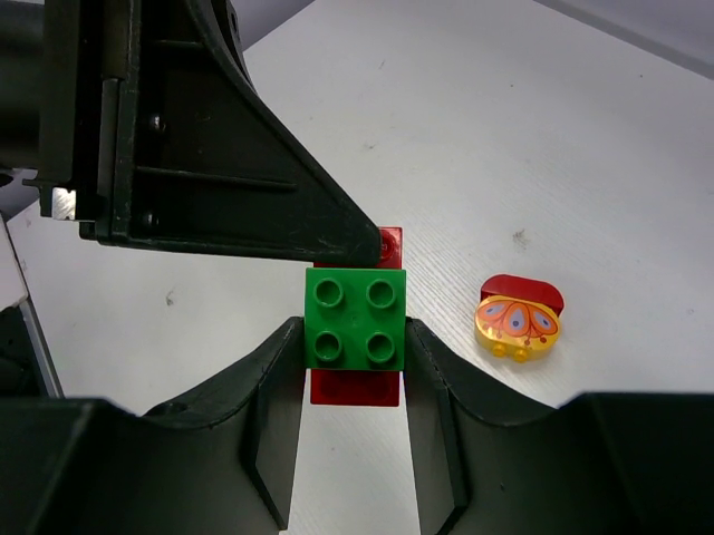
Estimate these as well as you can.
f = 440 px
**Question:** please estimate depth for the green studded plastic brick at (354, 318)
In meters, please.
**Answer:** 0.134 meters

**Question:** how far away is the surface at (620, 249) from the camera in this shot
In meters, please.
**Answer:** 0.372 meters

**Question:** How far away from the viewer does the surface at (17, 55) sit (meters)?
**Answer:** 0.130 meters

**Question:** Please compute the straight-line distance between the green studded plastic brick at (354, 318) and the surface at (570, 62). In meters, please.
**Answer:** 0.481 meters

